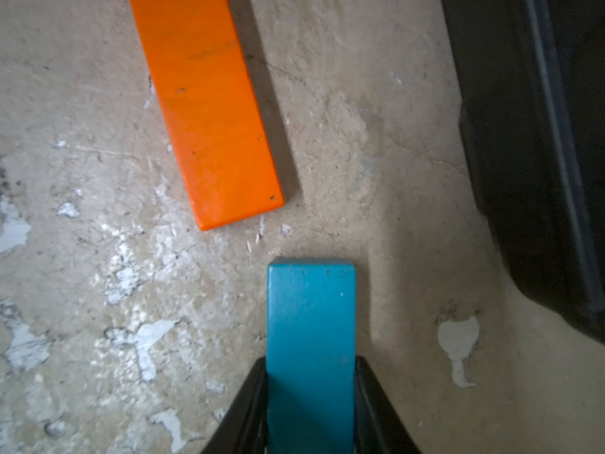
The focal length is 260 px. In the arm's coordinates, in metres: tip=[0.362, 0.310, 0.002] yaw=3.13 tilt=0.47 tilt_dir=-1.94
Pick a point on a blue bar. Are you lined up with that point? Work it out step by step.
Blue bar: at (309, 314)
Spot straight below the gripper: (308, 372)
Error right in the image ≈ -0.001 m
Error up in the image ≈ 0.025 m
Image right, in the arm's axes = (cos(yaw), sin(yaw)) = (cos(3.13), sin(3.13)) = (-1.000, 0.012)
Image up, in the arm's axes = (-sin(yaw), cos(yaw)) = (-0.012, -1.000)
Move = error right · image right + error up · image up = -0.001 · (-1.000, 0.012) + 0.025 · (-0.012, -1.000) = (0.001, -0.025) m
Goal = tip + move = (0.362, 0.310) + (0.001, -0.025) = (0.363, 0.285) m
Distance to move = √(0.001² + (-0.025)²) = 0.025 m
Lined up (within 0.02 m)? 0.025 ≥ 0.02, so no
